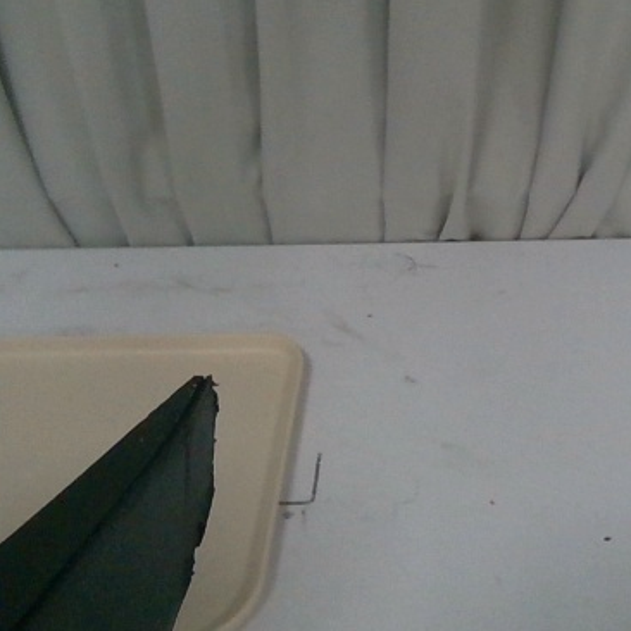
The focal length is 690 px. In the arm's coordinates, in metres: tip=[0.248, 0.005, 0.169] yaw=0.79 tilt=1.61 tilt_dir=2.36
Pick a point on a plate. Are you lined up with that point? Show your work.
Plate: pixel (33, 442)
Spot straight below the gripper: below the image
Gap right in the image ~ -0.249 m
Gap up in the image ~ 0.236 m
Image right, in the arm's axes = (cos(yaw), sin(yaw)) = (cos(0.79), sin(0.79)) = (0.704, 0.710)
Image up, in the arm's axes = (-sin(yaw), cos(yaw)) = (-0.710, 0.704)
Move = gap right * image right + gap up * image up = -0.249 * (0.704, 0.710) + 0.236 * (-0.710, 0.704) = (-0.343, -0.011) m
Target = tip + move = (0.248, 0.005) + (-0.343, -0.011) = (-0.095, -0.006) m
Length of the move = sqrt((-0.343)**2 + (-0.011)**2) = 0.343 m
Lined up (within 0.02 m)? 0.343 >= 0.02, so no
